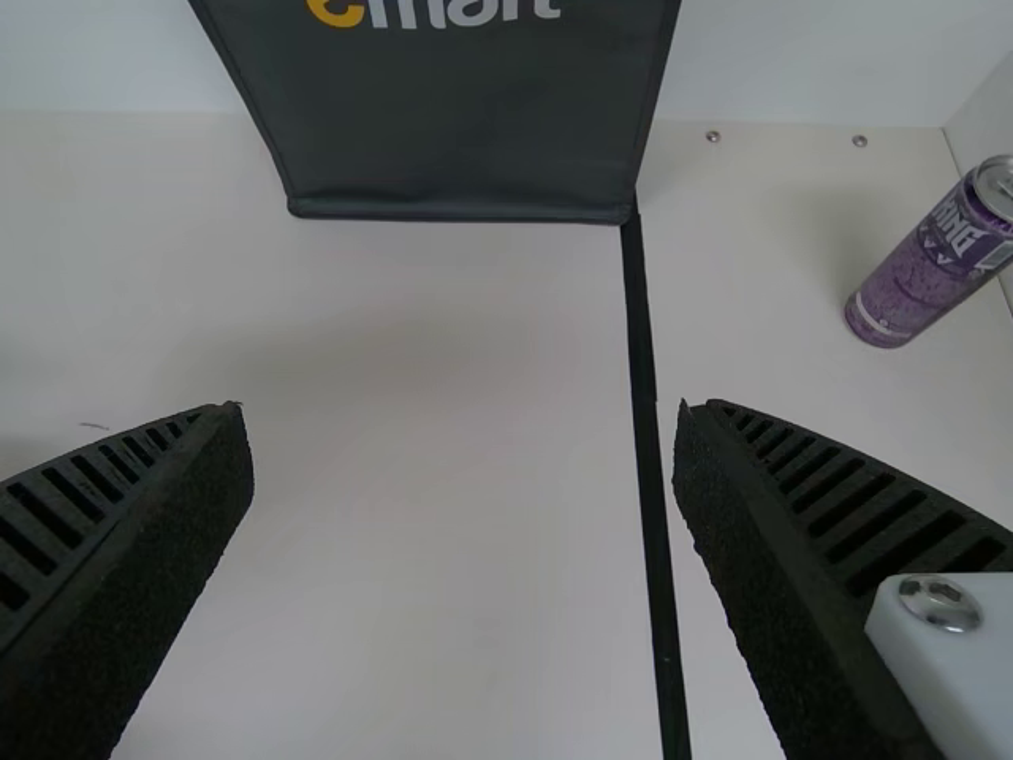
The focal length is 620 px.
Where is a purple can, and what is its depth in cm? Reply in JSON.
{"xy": [933, 262], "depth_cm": 40.8}
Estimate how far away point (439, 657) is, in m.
0.396
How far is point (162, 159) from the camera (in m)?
0.562
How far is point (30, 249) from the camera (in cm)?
51.8
